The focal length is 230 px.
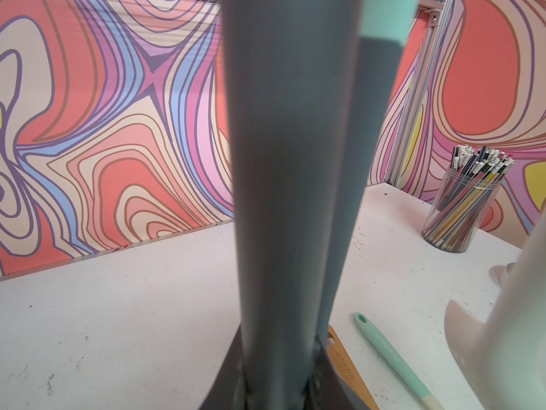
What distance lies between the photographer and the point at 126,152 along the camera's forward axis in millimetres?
415

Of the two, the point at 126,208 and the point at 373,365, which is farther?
the point at 126,208

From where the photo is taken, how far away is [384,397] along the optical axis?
25.7 cm

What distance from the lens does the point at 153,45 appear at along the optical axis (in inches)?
14.79

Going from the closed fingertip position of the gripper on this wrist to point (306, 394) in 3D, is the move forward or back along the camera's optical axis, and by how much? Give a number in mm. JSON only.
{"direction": "back", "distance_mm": 29}

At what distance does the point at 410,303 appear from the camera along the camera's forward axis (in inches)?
14.51

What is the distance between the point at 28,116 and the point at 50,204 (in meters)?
0.13

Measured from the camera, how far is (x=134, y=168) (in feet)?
1.42

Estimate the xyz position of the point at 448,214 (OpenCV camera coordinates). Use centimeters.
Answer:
(34.8, 1.8, 45.6)

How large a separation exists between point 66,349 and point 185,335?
143 millimetres

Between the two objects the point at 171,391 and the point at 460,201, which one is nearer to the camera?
the point at 171,391

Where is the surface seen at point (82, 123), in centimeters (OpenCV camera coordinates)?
(-31.0, -12.4, 37.0)

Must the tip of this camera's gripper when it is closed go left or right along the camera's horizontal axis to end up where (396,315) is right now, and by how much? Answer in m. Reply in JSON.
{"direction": "right", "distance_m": 0.187}

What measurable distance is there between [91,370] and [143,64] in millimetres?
416

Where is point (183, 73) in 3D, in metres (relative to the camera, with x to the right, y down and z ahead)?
(-0.163, -0.223, 0.412)

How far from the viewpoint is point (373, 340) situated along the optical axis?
1.012 feet

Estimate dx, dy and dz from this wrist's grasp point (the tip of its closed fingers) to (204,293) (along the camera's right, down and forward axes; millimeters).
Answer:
(-109, 82, 271)

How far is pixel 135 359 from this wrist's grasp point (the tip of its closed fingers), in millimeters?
280

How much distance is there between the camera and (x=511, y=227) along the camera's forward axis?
1.784ft

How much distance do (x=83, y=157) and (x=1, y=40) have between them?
0.522 ft

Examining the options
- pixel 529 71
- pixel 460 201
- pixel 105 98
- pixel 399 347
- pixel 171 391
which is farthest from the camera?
pixel 529 71

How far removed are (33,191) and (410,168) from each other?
92.3 centimetres

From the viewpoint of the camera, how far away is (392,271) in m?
0.43

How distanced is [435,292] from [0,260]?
0.73 meters

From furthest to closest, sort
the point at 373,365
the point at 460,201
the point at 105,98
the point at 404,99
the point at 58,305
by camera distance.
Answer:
the point at 404,99 > the point at 460,201 > the point at 105,98 > the point at 58,305 > the point at 373,365

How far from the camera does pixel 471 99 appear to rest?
56.6 centimetres

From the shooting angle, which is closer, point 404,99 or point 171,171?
point 171,171
